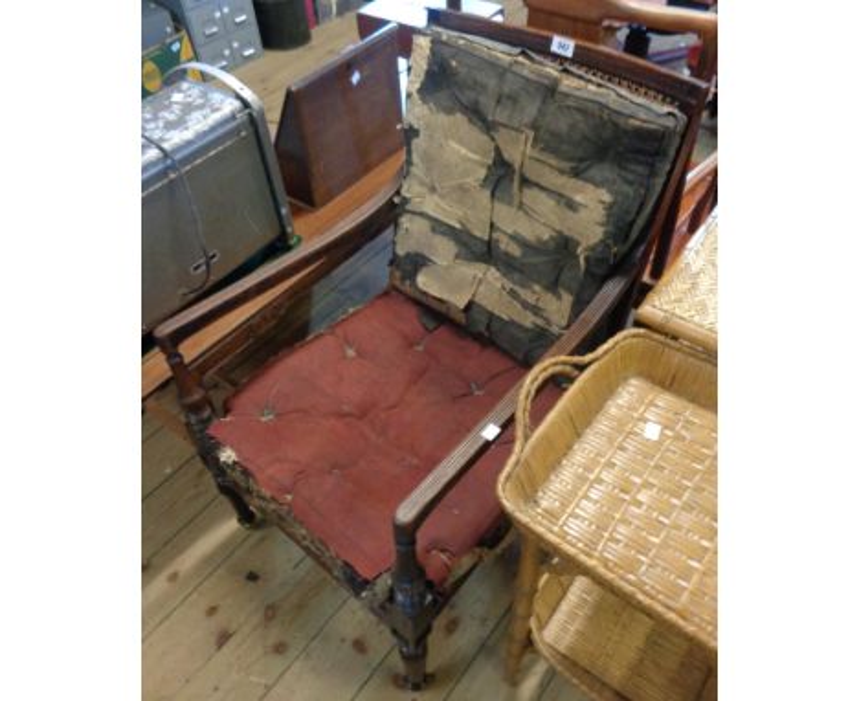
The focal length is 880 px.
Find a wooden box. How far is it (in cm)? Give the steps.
Location: (342, 122)
Endpoints: (294, 199), (395, 30)
Size in pixels = sqrt((395 - 294)^2 + (199 - 30)^2) = 197 px
True size ≈ 38.5 cm
Distance = focal length * true size / size in pixels = 880 * 38.5 / 197 = 172.0 cm
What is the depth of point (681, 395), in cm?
115.8
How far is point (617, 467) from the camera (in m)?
1.062
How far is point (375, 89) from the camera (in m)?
1.756
